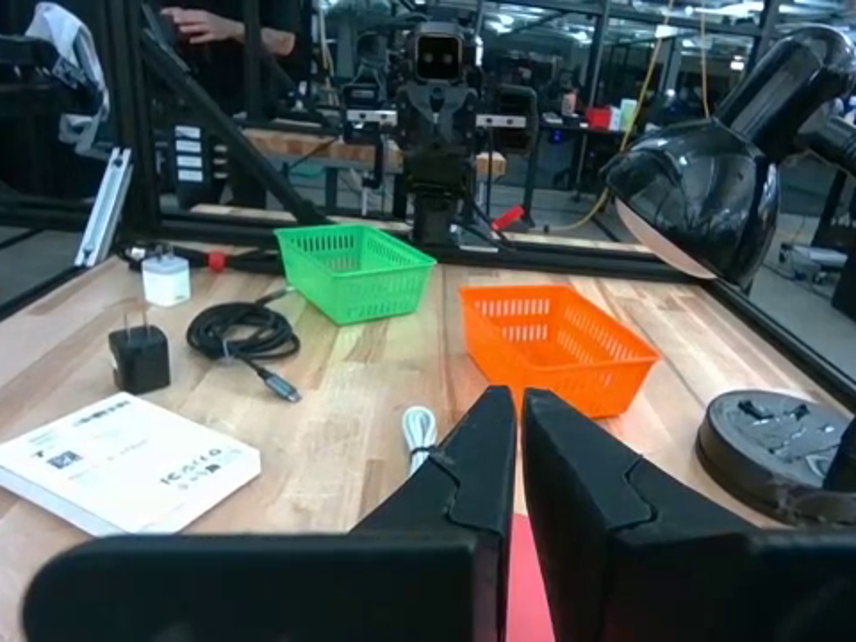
How far ahead along the tool axis is the tiny black cube near 138,345 from the TCP? Round it. Write numbers in words.
twenty-seven centimetres
If the gripper were to line up with the tiny black cube near 138,345, would it shift left or right?
left
